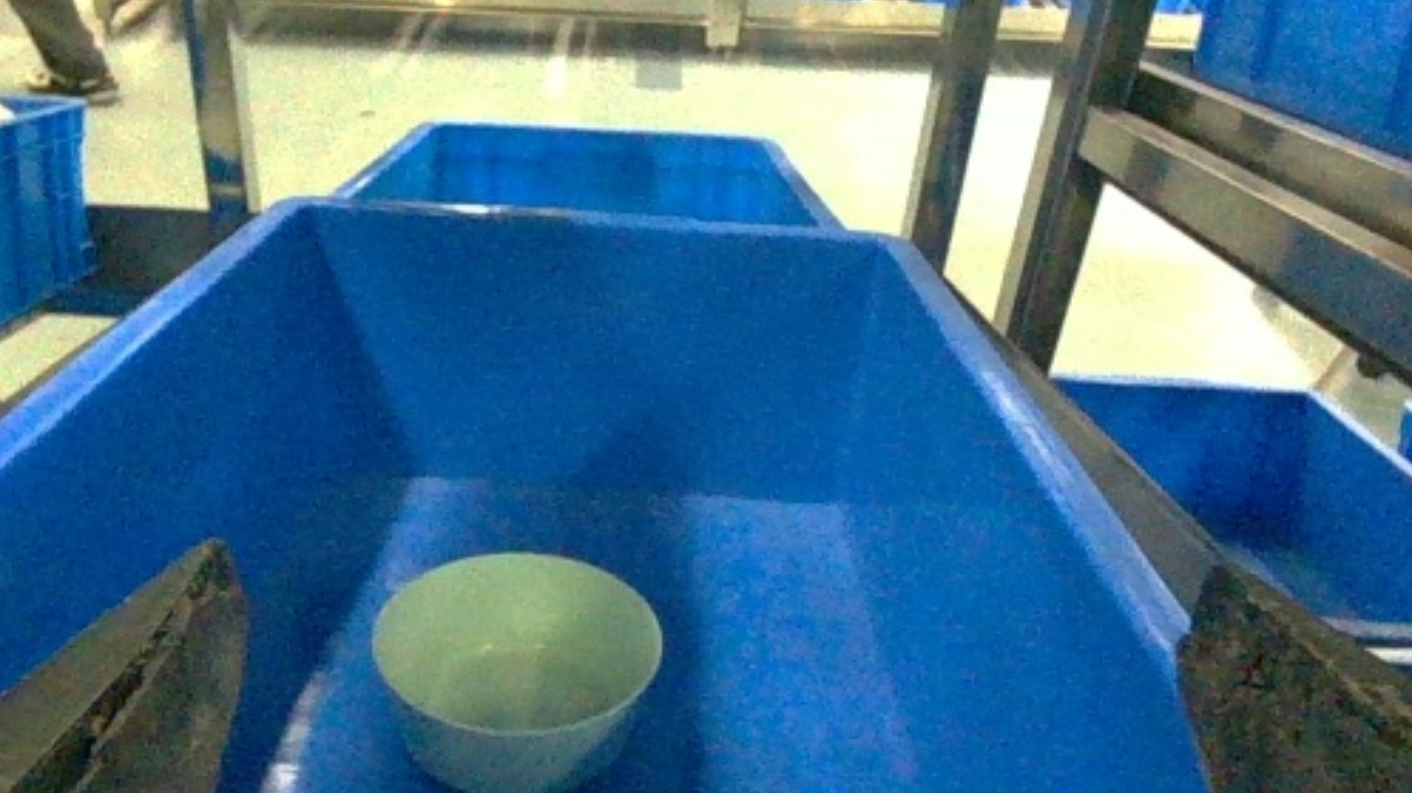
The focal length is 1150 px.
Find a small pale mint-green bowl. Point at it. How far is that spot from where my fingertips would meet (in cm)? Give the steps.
Where the fingertips would meet: pixel (706, 596), depth ≈ 10.1 cm
Small pale mint-green bowl: pixel (518, 660), depth ≈ 52.4 cm
Ahead = object depth − fingertip depth = 52.4 − 10.1 = 42.3 cm
Right of the fingertips ≈ -4.8 cm
Down from the fingertips ≈ 12.5 cm
Distance = √(ahead² + right² + down²) = √(42.3² + (-4.8)² + 12.5²) = 44.4 cm
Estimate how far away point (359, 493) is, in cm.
66.4
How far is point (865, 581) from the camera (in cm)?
59.4
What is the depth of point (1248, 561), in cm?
120.5
